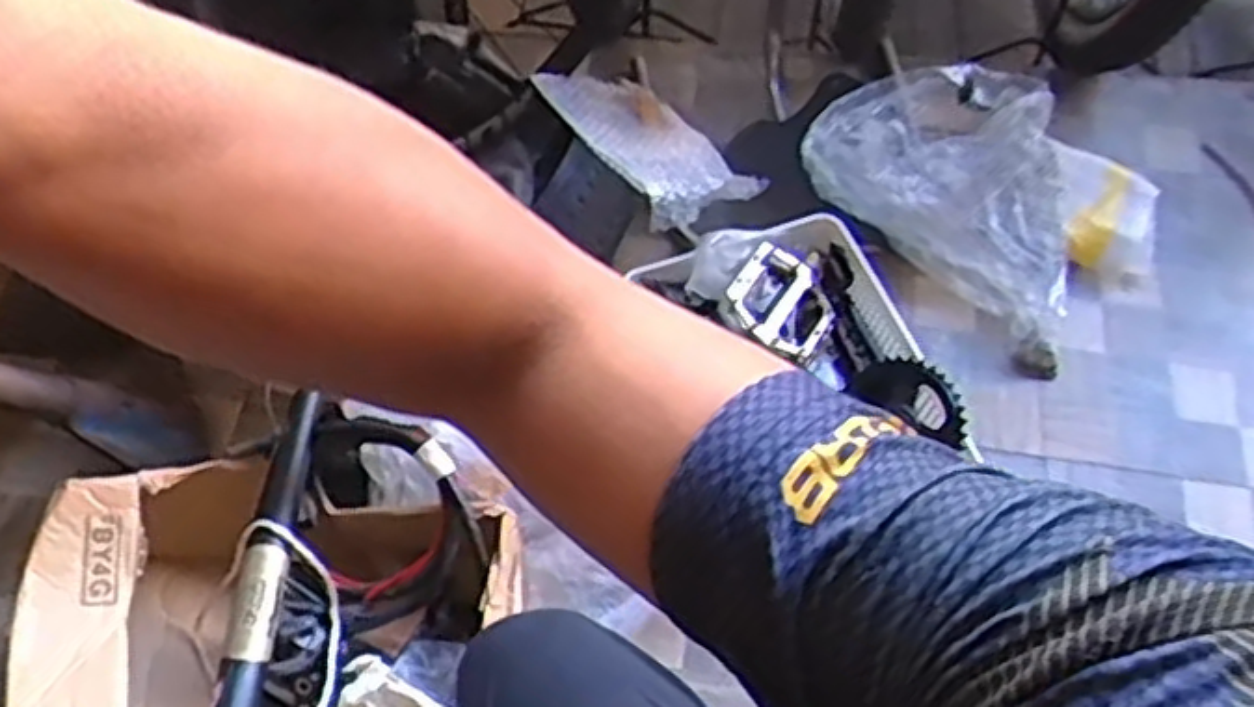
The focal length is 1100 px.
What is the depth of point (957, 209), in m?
1.116
